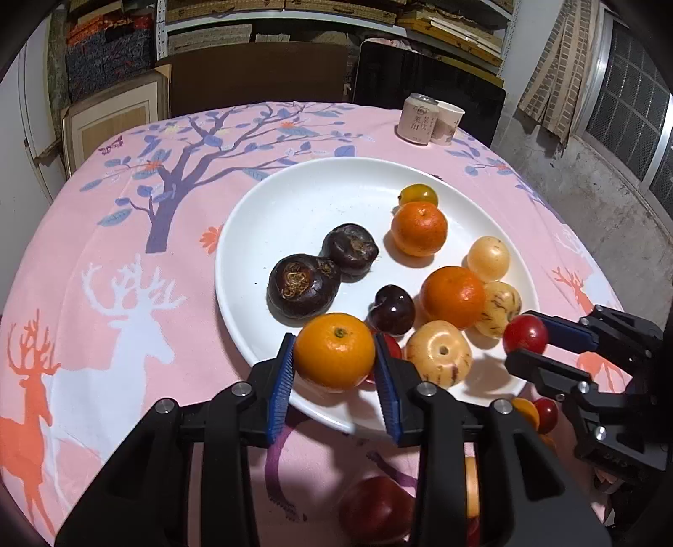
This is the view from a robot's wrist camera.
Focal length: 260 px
If every pixel's y were replaced by height minus y, which side would the paper cup land on, left or right?
a: right
b: left
Answer:
a: right
Asked which side of the orange at x=419, y=228 the dark wrinkled fruit at x=305, y=283 is on, which answer would be a lie, right or left?
a: right
b: left
Answer:
a: right
To set a cup down as far from the paper cup as possible, which side of the image should it go on, right or left?
a: right
b: left
Answer:
b: left
